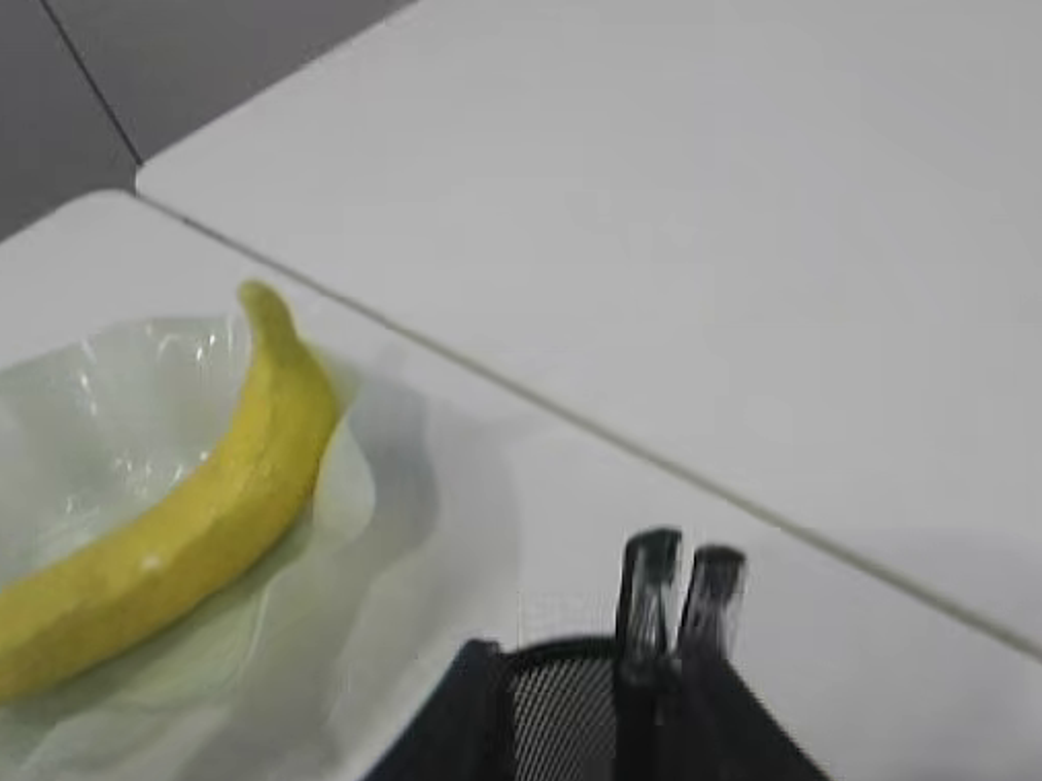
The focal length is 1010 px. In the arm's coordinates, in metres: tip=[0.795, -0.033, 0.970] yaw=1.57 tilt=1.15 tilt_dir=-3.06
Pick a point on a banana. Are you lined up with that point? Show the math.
Banana: pixel (62, 619)
Spot straight below the gripper: below the picture
Error right in the picture: about -0.209 m
Error up in the picture: about 0.134 m
Picture right, in the arm's axes = (cos(yaw), sin(yaw)) = (cos(1.57), sin(1.57)) = (0.001, 1.000)
Picture up, in the arm's axes = (-sin(yaw), cos(yaw)) = (-1.000, 0.001)
Move = error right * picture right + error up * picture up = -0.209 * (0.001, 1.000) + 0.134 * (-1.000, 0.001) = (-0.134, -0.209) m
New position = tip + move = (0.795, -0.033) + (-0.134, -0.209) = (0.661, -0.242) m
Length of the move = sqrt((-0.134)^2 + (-0.209)^2) = 0.248 m
Lined up (within 0.02 m)? 0.248 >= 0.02, so no
